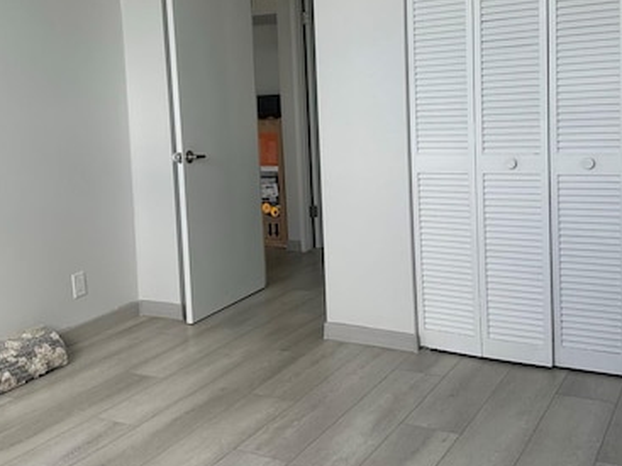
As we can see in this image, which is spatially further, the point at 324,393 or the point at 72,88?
the point at 72,88

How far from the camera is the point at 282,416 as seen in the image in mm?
3014

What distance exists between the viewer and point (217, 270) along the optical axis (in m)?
4.37

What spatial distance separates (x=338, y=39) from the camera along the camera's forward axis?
11.6 feet

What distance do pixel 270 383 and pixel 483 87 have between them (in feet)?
5.04

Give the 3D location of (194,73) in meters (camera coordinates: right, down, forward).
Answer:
(-0.62, -0.85, 4.09)

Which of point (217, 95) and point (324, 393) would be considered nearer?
point (324, 393)

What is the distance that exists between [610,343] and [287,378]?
4.35ft

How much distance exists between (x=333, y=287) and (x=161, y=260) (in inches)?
41.2

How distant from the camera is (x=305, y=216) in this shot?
589 cm

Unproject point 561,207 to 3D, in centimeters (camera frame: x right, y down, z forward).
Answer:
(102, -11, 322)

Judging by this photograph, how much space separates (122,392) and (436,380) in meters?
1.31

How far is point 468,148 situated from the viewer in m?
3.36

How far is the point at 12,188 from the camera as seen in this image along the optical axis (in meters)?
3.55

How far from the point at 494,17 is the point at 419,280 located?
1200 millimetres

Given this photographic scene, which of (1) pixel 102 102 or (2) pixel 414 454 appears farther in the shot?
(1) pixel 102 102

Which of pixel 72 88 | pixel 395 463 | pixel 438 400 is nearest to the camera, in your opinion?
pixel 395 463

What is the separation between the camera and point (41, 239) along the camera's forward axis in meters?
3.72

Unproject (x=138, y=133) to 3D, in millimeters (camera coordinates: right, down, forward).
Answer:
(-950, -550, 4229)

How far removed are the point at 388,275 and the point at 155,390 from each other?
1167mm

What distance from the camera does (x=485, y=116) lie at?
3299 millimetres

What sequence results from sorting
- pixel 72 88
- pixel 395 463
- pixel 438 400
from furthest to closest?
pixel 72 88 > pixel 438 400 > pixel 395 463

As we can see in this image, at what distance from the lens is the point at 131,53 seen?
13.6 feet
